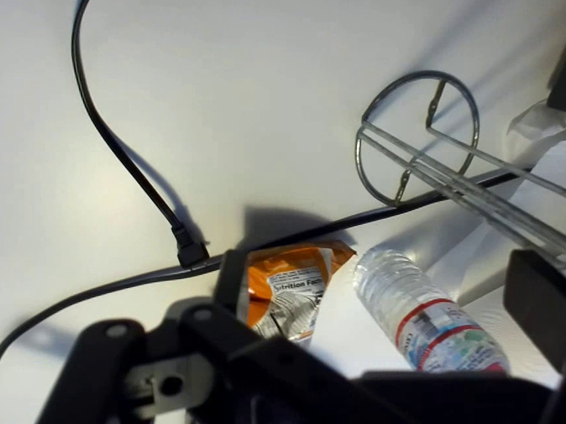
- Does the camera see the spot at pixel [63, 264] from a shorter distance than the spot at pixel [381, 404]?
- No
- Say the depth of the spot at pixel [91, 328]. Roughly is fine. Spell it out.
- Eleven centimetres
- How far away from the viewer does the spot at pixel [281, 142] sit? Roughly is fine. Spell it out.
- Forty centimetres
- What's the distance from my viewpoint to the spot at pixel [74, 121]? Roughly is fine. Spell it out.
- Thirty-five centimetres
- So how far away from us is the spot at pixel [330, 196] in this picture? Roughly is fine. Spell it out.
- Forty-three centimetres
